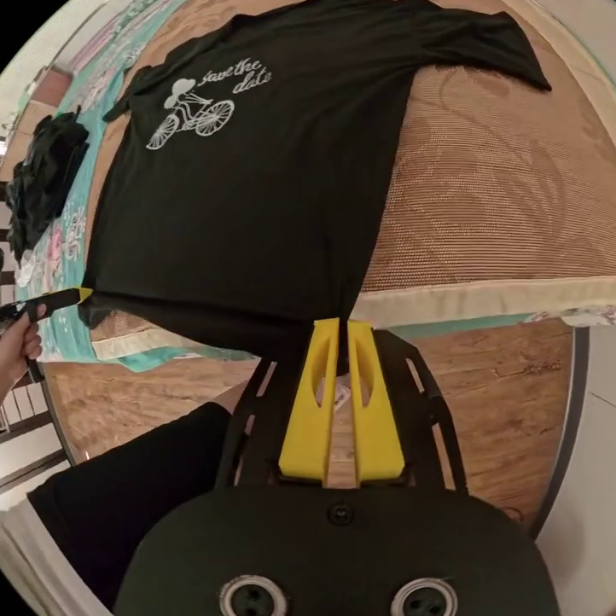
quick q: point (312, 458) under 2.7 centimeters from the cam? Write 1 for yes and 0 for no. 0
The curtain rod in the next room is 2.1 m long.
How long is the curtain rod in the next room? 2.1 m
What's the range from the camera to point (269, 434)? Roughly 6.7 centimeters.
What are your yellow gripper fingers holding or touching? The black shirt's bottom edge
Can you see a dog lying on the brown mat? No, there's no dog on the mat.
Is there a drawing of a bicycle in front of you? Yes, there is.
